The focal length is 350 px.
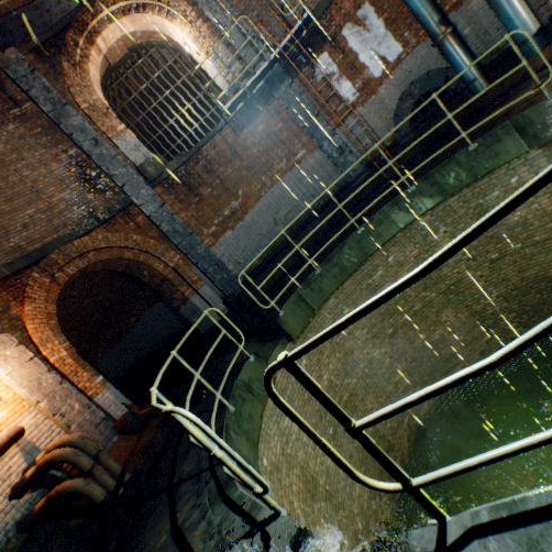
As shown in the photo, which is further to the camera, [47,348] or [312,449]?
[47,348]

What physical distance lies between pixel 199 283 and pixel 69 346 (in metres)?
3.85

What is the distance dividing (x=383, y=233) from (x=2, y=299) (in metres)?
8.69

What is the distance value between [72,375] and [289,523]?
21.9 feet

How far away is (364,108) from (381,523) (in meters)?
10.8

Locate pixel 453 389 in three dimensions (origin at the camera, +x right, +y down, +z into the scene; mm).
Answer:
(4888, 3140, 9658)

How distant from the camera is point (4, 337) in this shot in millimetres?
6990

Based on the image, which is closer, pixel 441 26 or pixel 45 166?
pixel 441 26

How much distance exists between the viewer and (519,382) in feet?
31.6

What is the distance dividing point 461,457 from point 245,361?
7151 millimetres

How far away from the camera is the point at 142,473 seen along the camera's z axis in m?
5.88

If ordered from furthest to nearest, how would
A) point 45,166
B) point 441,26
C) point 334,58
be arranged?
point 334,58, point 45,166, point 441,26

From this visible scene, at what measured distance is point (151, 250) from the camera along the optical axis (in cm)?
1027

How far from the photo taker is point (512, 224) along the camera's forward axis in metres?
7.87

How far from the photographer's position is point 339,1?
31.6 ft

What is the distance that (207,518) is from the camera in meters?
3.45

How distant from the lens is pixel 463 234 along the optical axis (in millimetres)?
1316

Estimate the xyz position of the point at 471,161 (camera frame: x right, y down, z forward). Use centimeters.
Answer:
(400, -236, 726)

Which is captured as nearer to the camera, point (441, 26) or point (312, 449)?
point (312, 449)

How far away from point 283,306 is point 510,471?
27.8 feet

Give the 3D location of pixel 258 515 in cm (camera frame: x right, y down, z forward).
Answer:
(-14, 200, 292)

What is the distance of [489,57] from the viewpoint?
8.80m

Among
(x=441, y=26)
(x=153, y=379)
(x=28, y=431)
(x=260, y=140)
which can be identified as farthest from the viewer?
(x=153, y=379)
